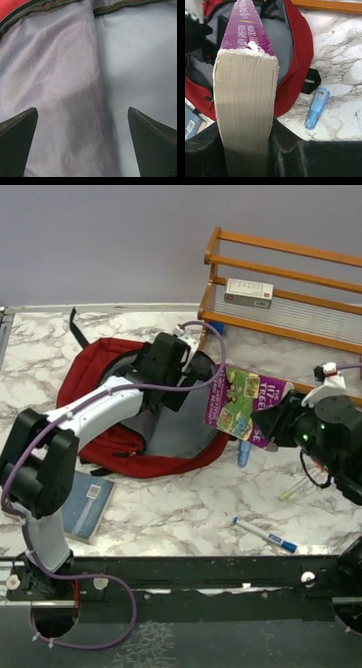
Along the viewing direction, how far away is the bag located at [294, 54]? 29.9 centimetres
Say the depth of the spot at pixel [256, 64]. 6.4 centimetres
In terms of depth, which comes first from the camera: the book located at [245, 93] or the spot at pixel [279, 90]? the book located at [245, 93]
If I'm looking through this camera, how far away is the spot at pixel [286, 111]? 37.0 centimetres
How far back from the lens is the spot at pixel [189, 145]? 6.6 centimetres
